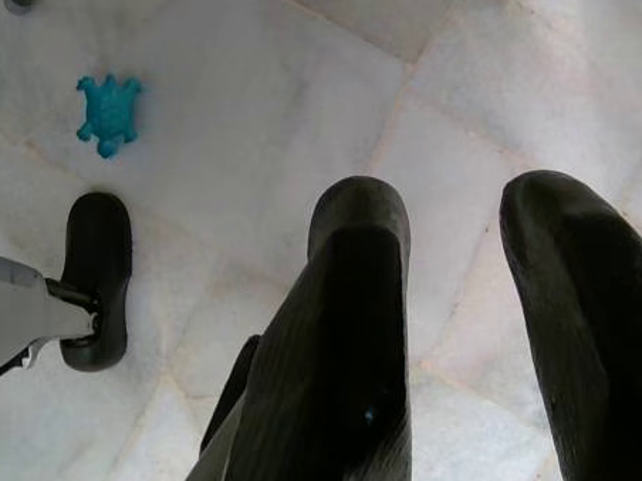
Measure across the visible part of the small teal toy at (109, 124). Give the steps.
Real size ≈ 9.2 cm
Endpoints: (109, 75), (109, 158)
Size in the image = 158 - 75 = 83 px
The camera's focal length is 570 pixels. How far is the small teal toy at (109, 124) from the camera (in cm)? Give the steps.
Depth = focal length * real size / size in the image = 570 * 9.2 / 83 = 63.2 cm
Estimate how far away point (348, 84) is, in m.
0.648
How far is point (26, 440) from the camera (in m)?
0.652
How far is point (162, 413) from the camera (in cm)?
64.7
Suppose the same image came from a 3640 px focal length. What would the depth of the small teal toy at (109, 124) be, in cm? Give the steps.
Depth = focal length * real size / size in the image = 3640 * 9.2 / 83 = 403.5 cm
